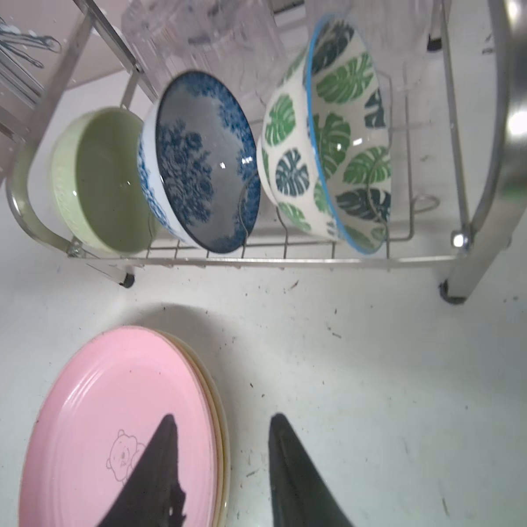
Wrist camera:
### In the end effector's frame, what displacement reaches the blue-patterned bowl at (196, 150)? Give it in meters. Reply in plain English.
To get to the blue-patterned bowl at (196, 150): 0.020 metres left, 0.051 metres up and 0.206 metres forward.

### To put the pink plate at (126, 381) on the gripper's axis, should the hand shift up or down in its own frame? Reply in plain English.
In the gripper's own frame, the vertical direction toward the pink plate at (126, 381) is down.

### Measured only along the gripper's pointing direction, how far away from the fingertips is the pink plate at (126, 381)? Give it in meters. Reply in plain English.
Roughly 0.139 metres.

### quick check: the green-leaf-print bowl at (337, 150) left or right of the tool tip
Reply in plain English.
It's right for the green-leaf-print bowl at (337, 150).

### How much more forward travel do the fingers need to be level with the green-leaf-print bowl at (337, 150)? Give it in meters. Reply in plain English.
Still 0.168 metres.

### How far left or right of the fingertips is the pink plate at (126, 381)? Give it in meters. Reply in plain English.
0.088 metres left to line up with the pink plate at (126, 381).

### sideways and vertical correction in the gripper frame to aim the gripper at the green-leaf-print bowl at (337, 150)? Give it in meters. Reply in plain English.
In the gripper's own frame, pointing the fingers straight at the green-leaf-print bowl at (337, 150) calls for a shift of 0.087 metres right and 0.056 metres up.

